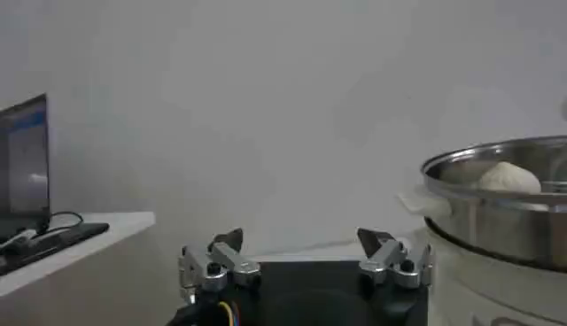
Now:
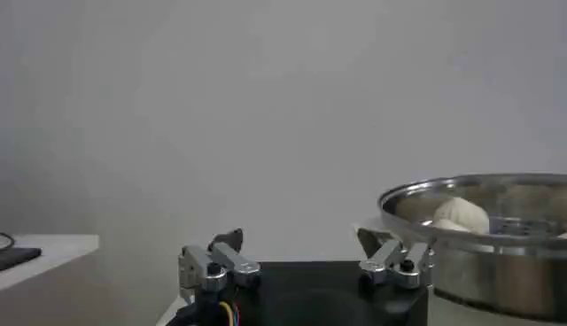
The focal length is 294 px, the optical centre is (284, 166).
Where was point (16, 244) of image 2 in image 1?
[85, 221]
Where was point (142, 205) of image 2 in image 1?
[187, 185]
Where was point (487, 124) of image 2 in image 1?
[539, 85]
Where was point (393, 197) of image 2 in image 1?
[437, 165]
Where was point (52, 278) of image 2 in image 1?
[114, 253]
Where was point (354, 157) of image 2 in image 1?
[391, 128]
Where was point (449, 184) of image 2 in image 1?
[497, 149]
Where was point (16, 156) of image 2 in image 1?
[75, 144]
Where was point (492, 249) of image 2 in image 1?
[546, 207]
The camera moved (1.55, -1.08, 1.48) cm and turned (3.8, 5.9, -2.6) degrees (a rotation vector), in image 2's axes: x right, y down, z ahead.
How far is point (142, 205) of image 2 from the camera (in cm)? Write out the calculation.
In image 1: (187, 185)
Lens distortion: small
With the camera's turn undone = (187, 185) rotated by (-3.8, -5.9, 2.6) degrees = (150, 201)
Parallax in x = 150 - 142 = 8 px, too small to triangulate
Depth by eye ~ 74.4 cm
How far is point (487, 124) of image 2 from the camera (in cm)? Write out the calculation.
In image 1: (539, 85)
Lens distortion: small
With the camera's turn undone = (539, 85) rotated by (-3.8, -5.9, 2.6) degrees = (490, 121)
Parallax in x = 490 - 487 = 3 px, too small to triangulate
Depth by eye ~ 67.7 cm
